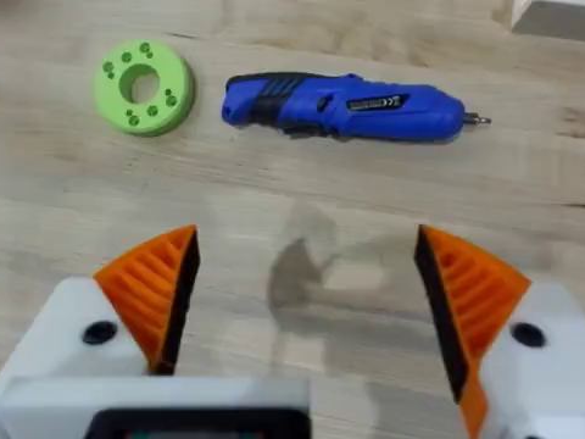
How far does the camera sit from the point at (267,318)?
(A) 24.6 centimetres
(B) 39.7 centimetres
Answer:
B
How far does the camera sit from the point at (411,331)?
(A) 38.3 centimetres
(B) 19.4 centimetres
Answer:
A
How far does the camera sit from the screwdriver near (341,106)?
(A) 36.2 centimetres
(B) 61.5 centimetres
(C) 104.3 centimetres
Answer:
A
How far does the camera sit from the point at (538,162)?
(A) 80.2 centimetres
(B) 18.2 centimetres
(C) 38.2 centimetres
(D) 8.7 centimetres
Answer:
C
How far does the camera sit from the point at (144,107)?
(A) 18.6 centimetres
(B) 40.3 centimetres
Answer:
B
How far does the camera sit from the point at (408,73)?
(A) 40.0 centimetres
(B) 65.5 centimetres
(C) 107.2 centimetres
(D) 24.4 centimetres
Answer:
A
